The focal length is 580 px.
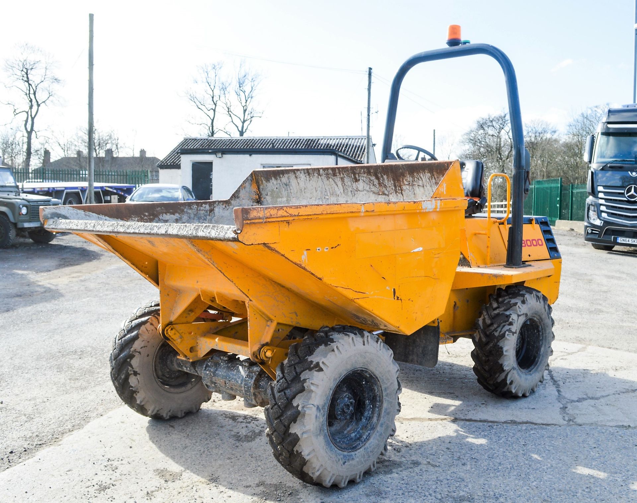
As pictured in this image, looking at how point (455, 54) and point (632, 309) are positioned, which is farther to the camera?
point (632, 309)

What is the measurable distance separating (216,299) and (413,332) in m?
1.26

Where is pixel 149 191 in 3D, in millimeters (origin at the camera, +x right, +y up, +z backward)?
(-4601, 1642, -15812)

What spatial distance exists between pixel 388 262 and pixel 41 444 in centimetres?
248

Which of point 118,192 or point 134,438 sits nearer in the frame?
point 134,438

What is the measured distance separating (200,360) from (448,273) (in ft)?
5.36

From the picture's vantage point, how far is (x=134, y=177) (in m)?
31.4

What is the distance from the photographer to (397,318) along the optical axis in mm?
3221

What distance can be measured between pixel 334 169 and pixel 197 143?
27.8 metres

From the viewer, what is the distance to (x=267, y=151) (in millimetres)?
27328

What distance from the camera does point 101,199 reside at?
24.7m

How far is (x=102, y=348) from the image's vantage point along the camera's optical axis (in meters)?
5.95

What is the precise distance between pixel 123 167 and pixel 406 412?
57687 mm

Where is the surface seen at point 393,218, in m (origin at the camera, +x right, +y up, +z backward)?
(0.40, 0.18, -3.08)

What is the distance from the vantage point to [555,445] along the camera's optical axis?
3670 millimetres

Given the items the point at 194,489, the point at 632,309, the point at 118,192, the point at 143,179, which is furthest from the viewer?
the point at 143,179

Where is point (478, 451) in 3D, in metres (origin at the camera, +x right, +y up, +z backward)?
(0.99, -1.24, -3.59)

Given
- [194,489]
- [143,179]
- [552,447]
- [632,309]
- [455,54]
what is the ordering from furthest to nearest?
[143,179]
[632,309]
[455,54]
[552,447]
[194,489]

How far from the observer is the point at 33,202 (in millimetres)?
14961

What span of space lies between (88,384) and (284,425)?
2.65m

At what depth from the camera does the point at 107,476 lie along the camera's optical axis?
323 centimetres

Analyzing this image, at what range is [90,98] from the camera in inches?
744

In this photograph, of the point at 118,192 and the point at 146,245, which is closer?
the point at 146,245
